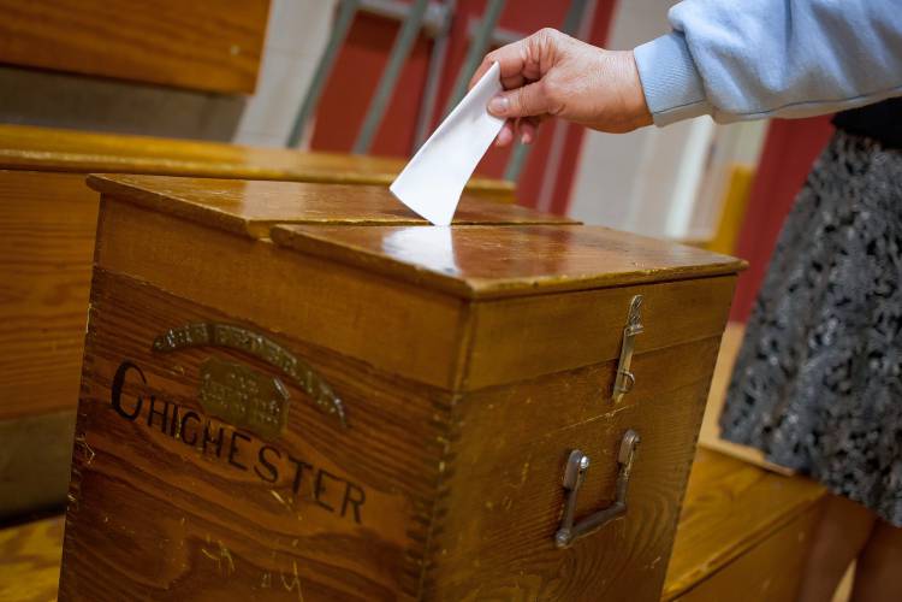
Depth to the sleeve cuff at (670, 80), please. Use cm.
129.8 centimeters
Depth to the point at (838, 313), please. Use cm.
172.7 centimeters
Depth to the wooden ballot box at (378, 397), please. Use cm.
113.3 centimeters
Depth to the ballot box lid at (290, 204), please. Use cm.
128.1 centimeters
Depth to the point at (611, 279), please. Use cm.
121.4 centimeters
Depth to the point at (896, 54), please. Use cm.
128.2 centimeters
